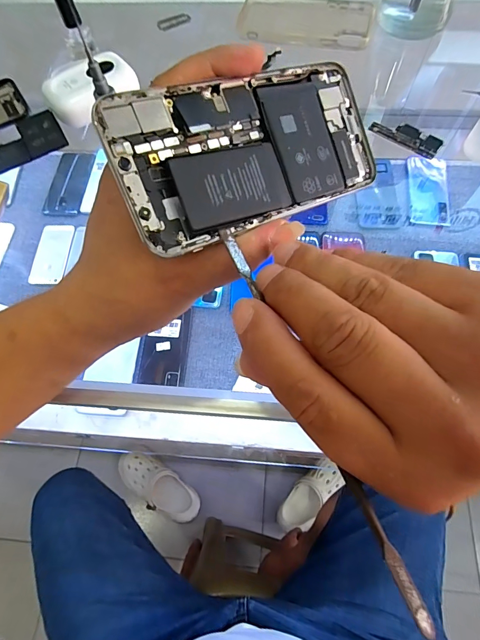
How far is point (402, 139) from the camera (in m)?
0.33
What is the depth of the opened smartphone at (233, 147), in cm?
17.4
